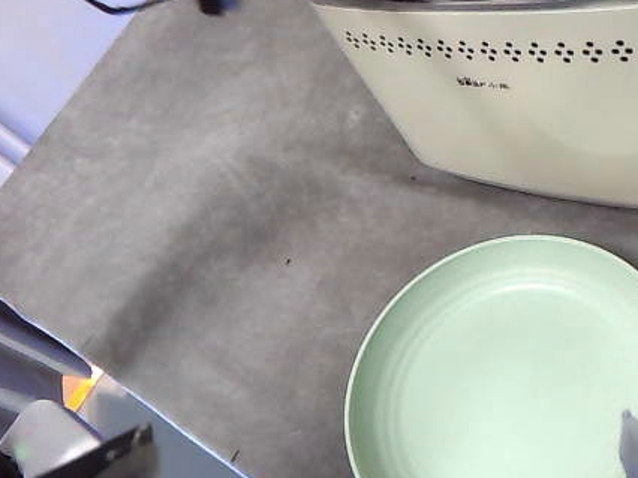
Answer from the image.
- Distance the end effector must still advance to come level with the plate at x=499, y=370?
A: 1162 mm
B: 258 mm
C: 704 mm
D: 426 mm
- B
- Distance the end effector must still advance to come level with the toaster at x=629, y=81?
A: 369 mm
B: 214 mm
C: 637 mm
- B
- What's the vertical misalignment between the gripper heading and the toaster at x=629, y=81, seen in the wrist cam?
A: down by 59 mm
B: up by 59 mm
- B
- How far left/right must the TCP travel to sit in line with the plate at x=499, y=370?
A: left by 64 mm
B: right by 64 mm
- B
- Is the toaster at x=629, y=81 left or right of the robot hand?
A: left
B: right
- B
